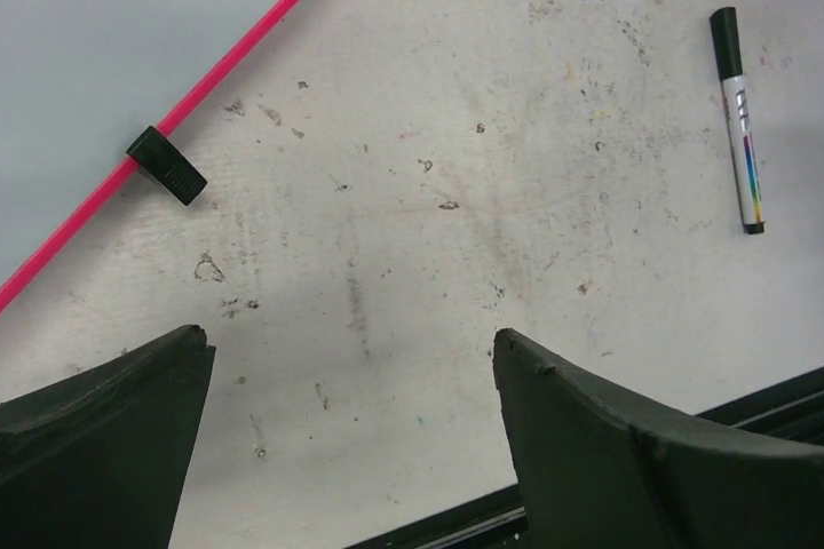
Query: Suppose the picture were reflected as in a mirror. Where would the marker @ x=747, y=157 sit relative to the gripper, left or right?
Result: left
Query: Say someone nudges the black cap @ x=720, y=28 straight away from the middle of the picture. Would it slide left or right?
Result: right
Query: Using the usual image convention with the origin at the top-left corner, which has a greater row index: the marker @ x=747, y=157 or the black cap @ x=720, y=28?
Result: the marker
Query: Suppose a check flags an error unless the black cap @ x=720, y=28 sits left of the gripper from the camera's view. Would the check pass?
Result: no
